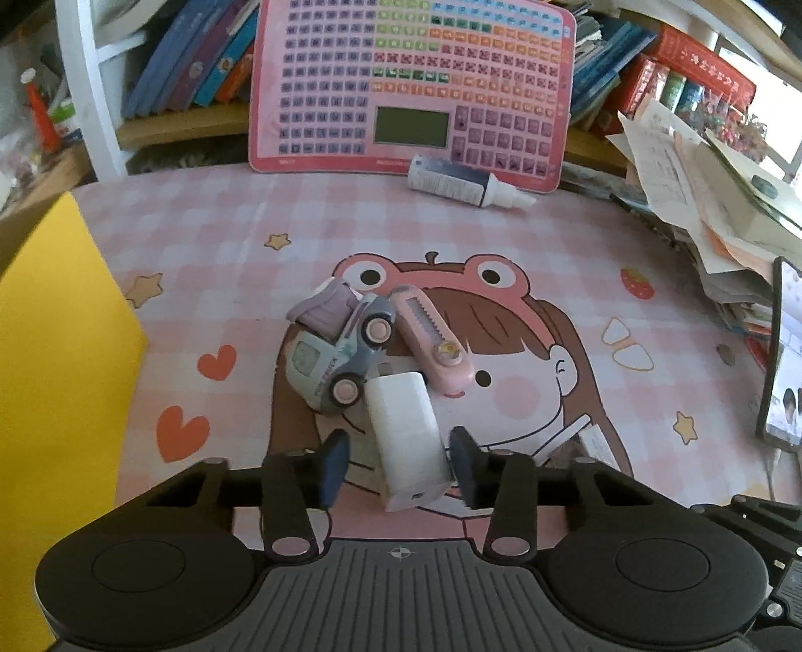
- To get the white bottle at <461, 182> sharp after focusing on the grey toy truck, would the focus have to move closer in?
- No
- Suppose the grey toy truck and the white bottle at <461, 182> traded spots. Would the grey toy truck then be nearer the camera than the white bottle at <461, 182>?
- No
